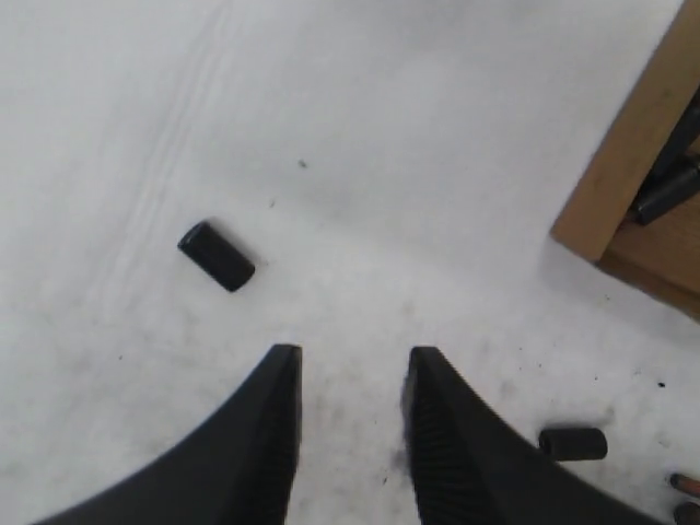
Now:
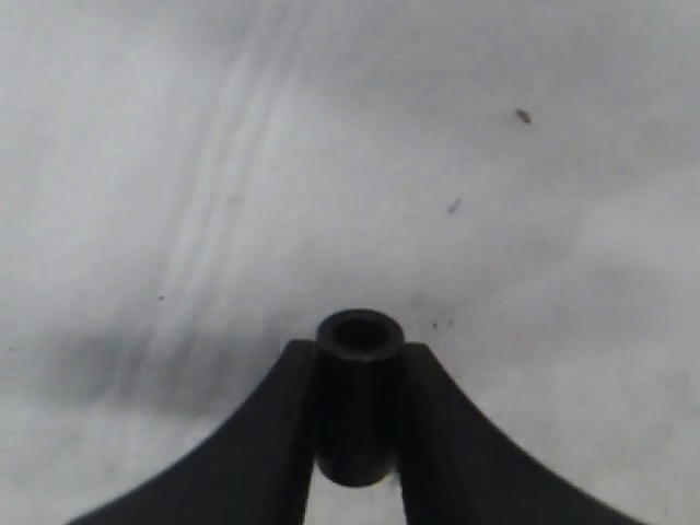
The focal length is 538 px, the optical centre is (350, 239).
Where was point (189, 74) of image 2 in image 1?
[164, 113]
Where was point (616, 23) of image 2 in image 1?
[418, 126]
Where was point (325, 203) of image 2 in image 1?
[233, 197]
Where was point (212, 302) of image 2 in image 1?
[159, 240]
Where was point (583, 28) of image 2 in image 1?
[398, 126]
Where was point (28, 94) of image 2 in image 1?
[76, 110]
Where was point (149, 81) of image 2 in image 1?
[142, 113]
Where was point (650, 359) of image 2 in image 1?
[430, 330]
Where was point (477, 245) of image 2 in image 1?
[323, 238]
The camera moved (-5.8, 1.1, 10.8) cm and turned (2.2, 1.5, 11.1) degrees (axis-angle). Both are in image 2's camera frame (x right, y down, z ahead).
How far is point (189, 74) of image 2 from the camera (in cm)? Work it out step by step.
Match in image 1: (164, 113)
Lens distortion: small
Without the rotation = (164, 113) rotated by (-2.2, -1.5, -11.1) degrees = (131, 173)
Parallax in y = 173 - 74 = 99 px
Pixels from centre = 173 - 239 = -66 px
Depth = (focal length × move down - pixels from centre × move ahead) / parallax = (538 × 1.1 - (-66) × 10.8) / 99 = (591.8 - (-712.8)) / 99 = 1304.6 / 99 = 13.2 cm
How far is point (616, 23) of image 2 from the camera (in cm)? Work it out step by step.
Match in image 1: (418, 126)
Lens distortion: small
Without the rotation = (418, 126) rotated by (-2.2, -1.5, -11.1) degrees = (383, 138)
Parallax in x = 383 - 616 = -233 px
Pixels from centre = 383 - 350 = 33 px
Depth = (focal length × move right - pixels from centre × move ahead) / parallax = (538 × (-5.8) - 33 × 10.8) / (-233) = (-3120.4 - 356.4) / (-233) = -3476.8 / (-233) = 14.9 cm
